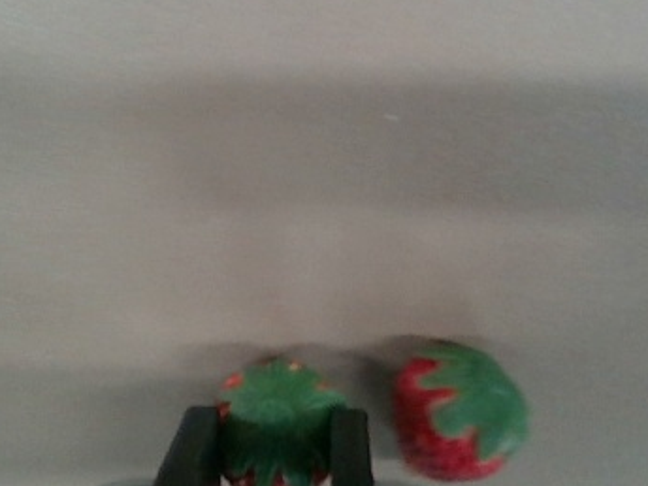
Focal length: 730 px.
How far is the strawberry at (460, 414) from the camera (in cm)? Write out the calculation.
Actual size ≈ 3.0 cm
Opposite edges: (460, 345), (460, 479)
Size in pixels = 479 - 345 = 134 px
Distance from the camera = focal length · actual size / size in pixels = 730 · 3.0 / 134 = 16.3 cm
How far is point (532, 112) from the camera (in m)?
0.16
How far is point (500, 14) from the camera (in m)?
0.15
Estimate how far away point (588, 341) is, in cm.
17.8
